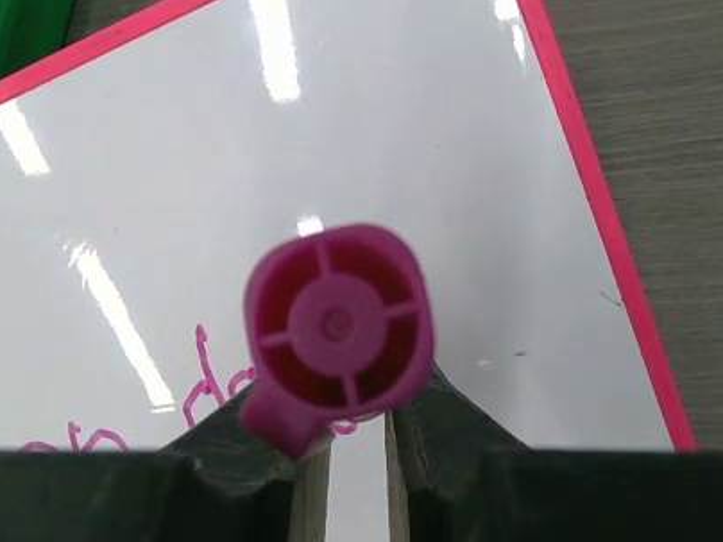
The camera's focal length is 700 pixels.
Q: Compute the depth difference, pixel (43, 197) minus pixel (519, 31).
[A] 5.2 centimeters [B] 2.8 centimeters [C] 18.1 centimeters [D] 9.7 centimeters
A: [B] 2.8 centimeters
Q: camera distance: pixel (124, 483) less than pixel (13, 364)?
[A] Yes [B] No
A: [A] Yes
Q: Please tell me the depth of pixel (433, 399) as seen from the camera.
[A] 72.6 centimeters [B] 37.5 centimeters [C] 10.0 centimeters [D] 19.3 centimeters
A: [C] 10.0 centimeters
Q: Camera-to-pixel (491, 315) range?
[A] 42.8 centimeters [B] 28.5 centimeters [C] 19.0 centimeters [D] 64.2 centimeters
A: [C] 19.0 centimeters
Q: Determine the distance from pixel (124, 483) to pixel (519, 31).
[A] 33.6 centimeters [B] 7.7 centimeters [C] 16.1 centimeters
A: [C] 16.1 centimeters
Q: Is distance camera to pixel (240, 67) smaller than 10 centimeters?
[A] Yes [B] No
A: [B] No
